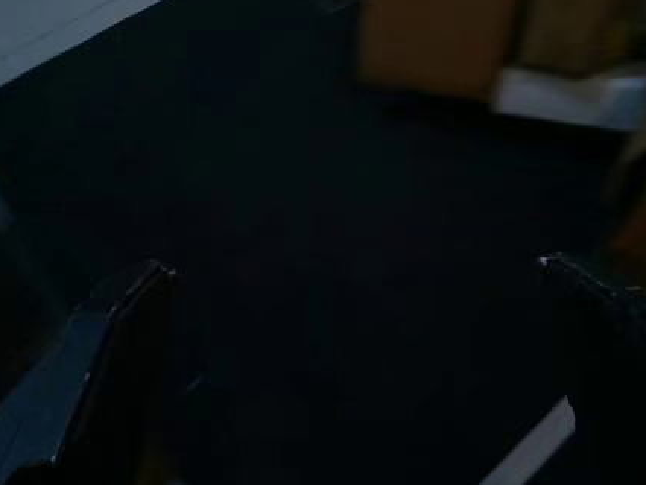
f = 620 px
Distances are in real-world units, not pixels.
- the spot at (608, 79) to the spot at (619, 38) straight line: 2.6 in
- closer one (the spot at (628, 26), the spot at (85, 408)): the spot at (85, 408)
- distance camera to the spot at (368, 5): 40.1 in
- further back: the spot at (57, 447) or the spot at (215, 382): the spot at (215, 382)
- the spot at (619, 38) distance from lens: 37.2 in
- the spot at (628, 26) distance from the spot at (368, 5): 16.3 in
